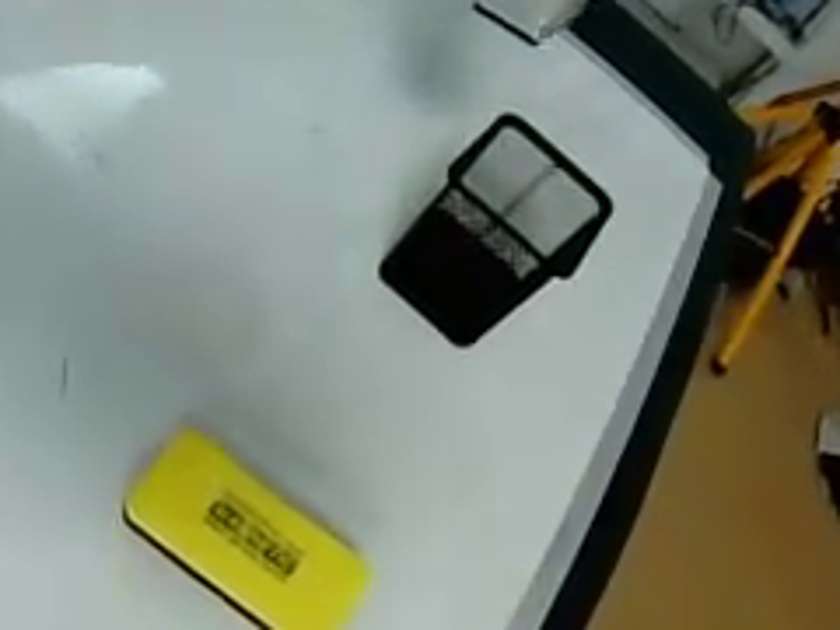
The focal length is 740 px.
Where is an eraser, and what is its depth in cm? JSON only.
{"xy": [239, 537], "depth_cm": 31.4}
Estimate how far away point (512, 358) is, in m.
0.44
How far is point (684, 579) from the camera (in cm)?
143.0
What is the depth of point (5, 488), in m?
0.31
